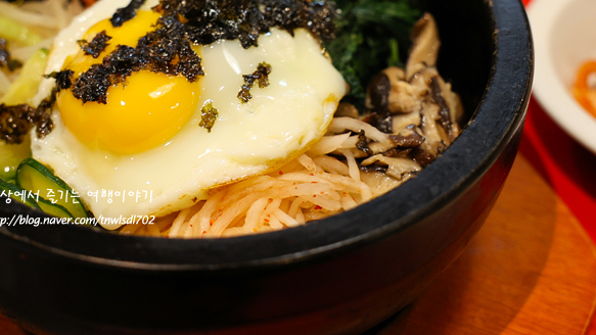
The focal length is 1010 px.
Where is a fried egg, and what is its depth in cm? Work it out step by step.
Pixel: (173, 112)
Opposite edges: (35, 137), (345, 85)
Size in pixels = √((345 − 35)² + (137 − 85)²) = 314 px
Real size ≈ 8.1 cm
Distance = focal length × real size / size in pixels = 1010 × 8.1 / 314 = 26.1 cm
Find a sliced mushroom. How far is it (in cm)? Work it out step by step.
Pixel: (422, 45)
Opposite edges: (411, 78), (431, 14)
Size in pixels = √((431 − 411)² + (78 − 14)²) = 67 px
Real size ≈ 1.9 cm
Distance = focal length × real size / size in pixels = 1010 × 1.9 / 67 = 28.6 cm
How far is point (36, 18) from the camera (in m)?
0.305
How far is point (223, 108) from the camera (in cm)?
26.5
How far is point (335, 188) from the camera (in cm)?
25.8
